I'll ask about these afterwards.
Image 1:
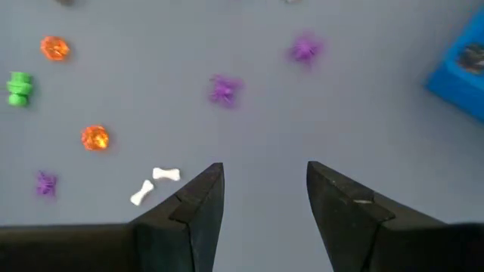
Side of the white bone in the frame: left.
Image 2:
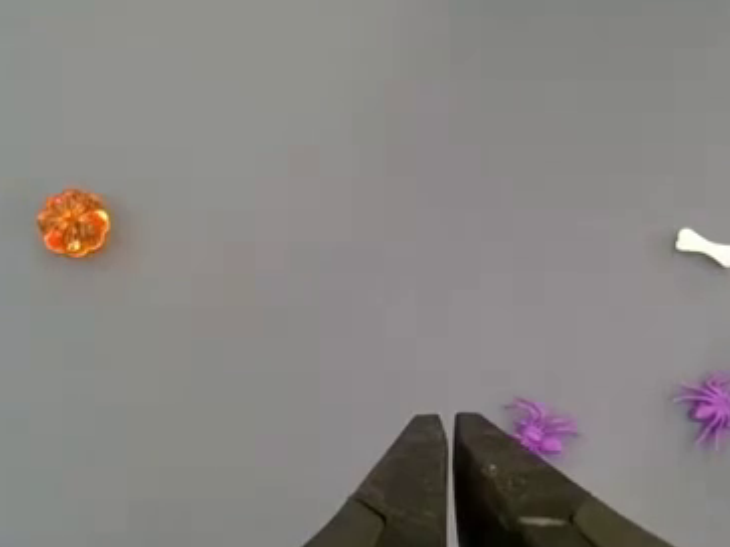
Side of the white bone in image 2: right.
